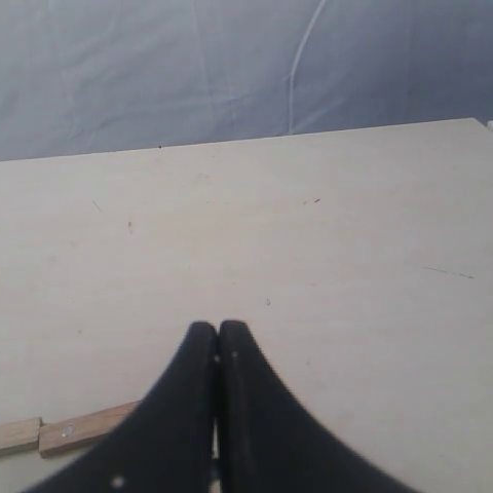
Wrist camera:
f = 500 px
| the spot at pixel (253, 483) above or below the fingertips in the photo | below |
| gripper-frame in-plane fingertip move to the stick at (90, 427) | 3.1 in to the left, then 6.2 in down |
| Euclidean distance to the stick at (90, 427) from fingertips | 9.2 in |
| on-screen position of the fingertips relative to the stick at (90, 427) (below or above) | above |
